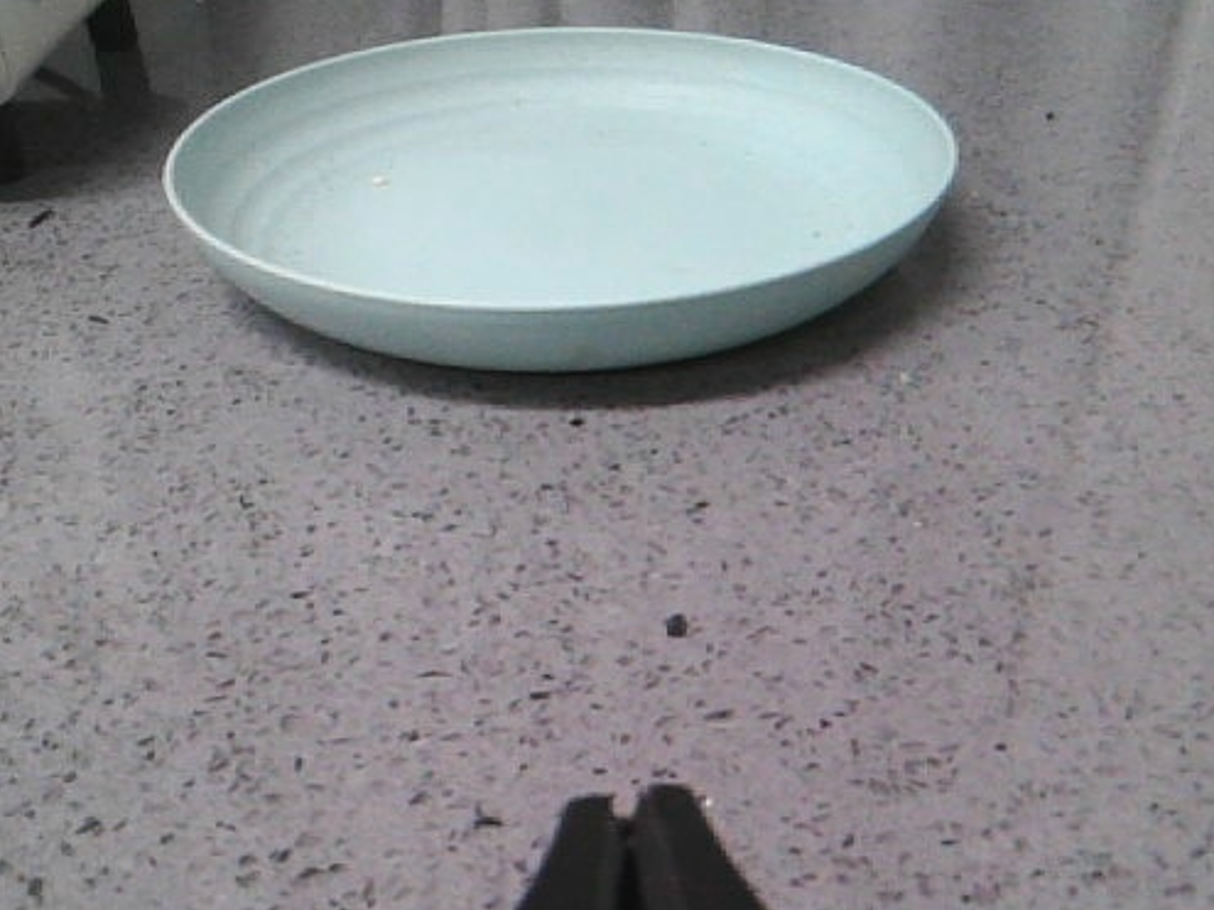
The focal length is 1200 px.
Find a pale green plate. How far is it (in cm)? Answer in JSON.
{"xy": [526, 199], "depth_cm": 33.7}
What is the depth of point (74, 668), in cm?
19.4
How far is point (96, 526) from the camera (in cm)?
22.4
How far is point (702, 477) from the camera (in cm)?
23.5
